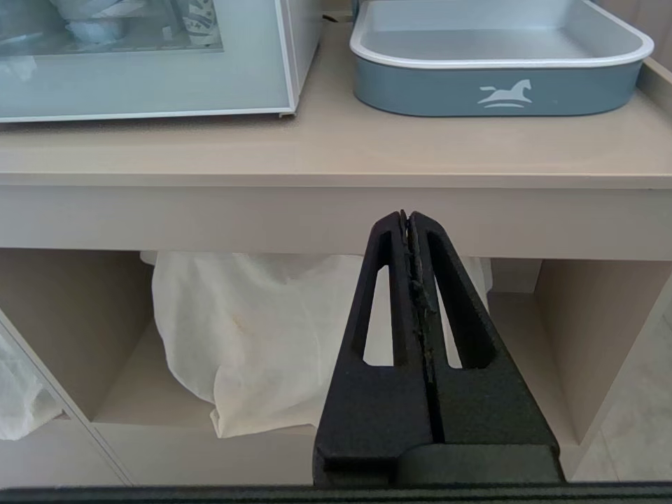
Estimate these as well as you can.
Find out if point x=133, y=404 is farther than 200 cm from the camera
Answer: no
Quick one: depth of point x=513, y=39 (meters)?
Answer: 0.684 m
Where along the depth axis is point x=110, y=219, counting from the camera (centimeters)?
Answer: 48.1 cm
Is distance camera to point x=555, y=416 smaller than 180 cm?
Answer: yes
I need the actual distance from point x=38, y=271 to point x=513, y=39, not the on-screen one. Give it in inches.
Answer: 31.3 in
